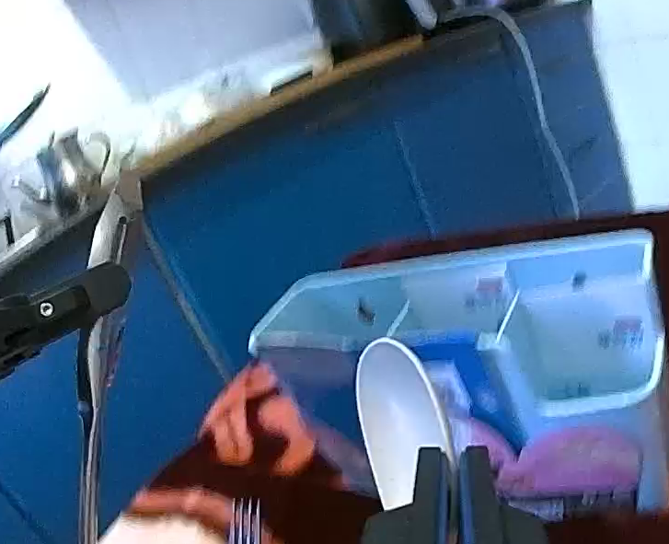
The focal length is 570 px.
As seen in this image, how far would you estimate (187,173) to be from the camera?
78.9 cm

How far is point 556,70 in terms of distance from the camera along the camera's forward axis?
1.251 meters

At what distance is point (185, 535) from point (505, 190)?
1015 mm

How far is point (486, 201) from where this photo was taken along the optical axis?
113.6cm

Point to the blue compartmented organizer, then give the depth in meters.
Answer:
[539, 325], 0.249 meters

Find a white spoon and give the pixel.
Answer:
(401,419)

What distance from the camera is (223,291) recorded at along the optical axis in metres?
0.833

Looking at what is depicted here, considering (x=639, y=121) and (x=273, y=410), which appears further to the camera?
(x=639, y=121)

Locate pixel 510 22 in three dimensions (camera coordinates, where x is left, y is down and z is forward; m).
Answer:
(-0.352, -0.544, 1.088)

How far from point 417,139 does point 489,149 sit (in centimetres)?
19.9

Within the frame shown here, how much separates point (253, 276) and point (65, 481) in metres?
0.418

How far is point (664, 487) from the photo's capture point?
0.207 metres

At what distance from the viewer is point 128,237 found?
0.238 m

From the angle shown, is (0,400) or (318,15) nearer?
(0,400)

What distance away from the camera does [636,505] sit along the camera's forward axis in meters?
0.209

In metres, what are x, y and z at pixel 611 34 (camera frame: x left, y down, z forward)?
(-0.707, -0.659, 1.288)

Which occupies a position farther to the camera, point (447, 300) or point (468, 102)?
point (468, 102)

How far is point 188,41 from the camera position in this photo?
49.90 inches

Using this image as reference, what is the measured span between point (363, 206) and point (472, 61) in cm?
41.5
